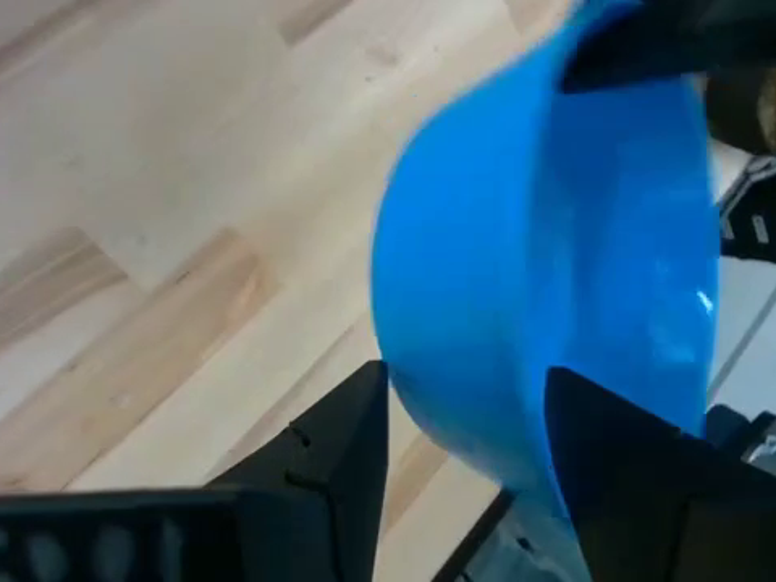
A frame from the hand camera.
To grasp the plain blue mini bowl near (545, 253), the jaws have to slide right.
The estimated depth of the plain blue mini bowl from the camera is seventeen centimetres.
